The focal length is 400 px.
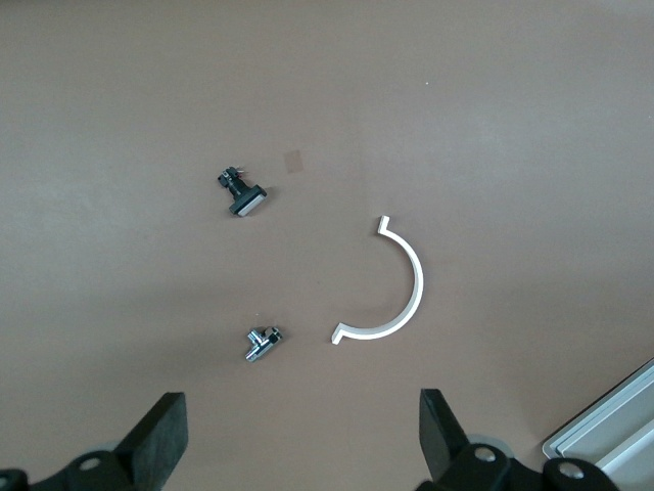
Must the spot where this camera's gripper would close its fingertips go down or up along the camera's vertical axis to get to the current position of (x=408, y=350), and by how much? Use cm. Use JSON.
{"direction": "down", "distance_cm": 8.7}

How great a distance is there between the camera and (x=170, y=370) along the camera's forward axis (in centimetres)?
58.3

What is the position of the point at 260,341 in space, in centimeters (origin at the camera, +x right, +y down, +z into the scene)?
(-10.0, 12.9, 56.3)

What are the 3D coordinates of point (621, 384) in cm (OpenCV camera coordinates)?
(44.4, 20.4, 59.8)

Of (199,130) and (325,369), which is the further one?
(325,369)

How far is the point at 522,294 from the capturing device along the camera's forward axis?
1.916 feet

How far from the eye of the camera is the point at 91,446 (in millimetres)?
589

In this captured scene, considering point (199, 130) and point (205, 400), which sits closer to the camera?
point (199, 130)

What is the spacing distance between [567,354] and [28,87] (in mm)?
865

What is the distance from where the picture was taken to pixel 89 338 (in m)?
0.576

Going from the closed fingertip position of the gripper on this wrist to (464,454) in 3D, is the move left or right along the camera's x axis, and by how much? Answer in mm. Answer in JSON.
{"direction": "right", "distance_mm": 46}

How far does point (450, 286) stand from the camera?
0.581 metres

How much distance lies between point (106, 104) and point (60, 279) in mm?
258

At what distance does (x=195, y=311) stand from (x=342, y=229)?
9.63 inches

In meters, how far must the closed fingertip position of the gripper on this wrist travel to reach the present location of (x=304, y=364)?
0.436

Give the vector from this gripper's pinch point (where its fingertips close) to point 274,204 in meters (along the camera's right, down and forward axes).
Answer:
(-0.069, -0.127, 0.399)

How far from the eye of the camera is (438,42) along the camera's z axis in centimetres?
54.8

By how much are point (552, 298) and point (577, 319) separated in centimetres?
5.3

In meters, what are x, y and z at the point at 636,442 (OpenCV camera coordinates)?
(0.397, 0.250, 0.511)

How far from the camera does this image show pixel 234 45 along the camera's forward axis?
1.778 feet

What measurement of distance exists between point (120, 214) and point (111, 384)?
25.2 centimetres

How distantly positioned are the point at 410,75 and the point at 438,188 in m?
0.163

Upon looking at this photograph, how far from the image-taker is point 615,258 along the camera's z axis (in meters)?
0.582

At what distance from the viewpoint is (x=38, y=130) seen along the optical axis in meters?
0.547
